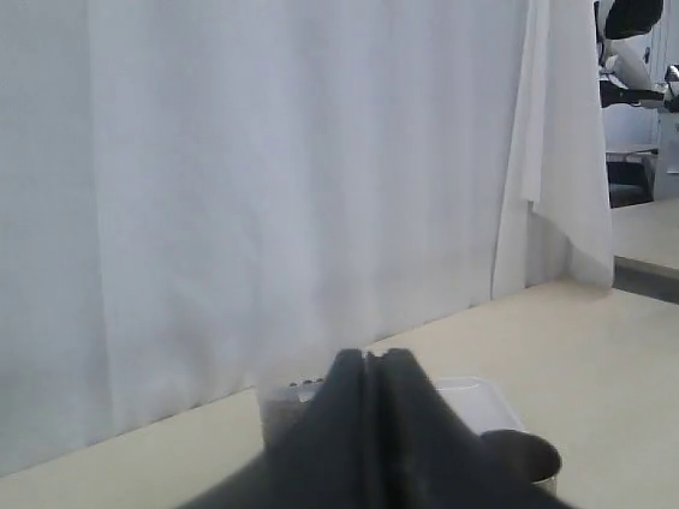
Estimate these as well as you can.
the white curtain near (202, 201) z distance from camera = 71cm
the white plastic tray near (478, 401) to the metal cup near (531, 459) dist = 20cm
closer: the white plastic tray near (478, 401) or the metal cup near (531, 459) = the metal cup
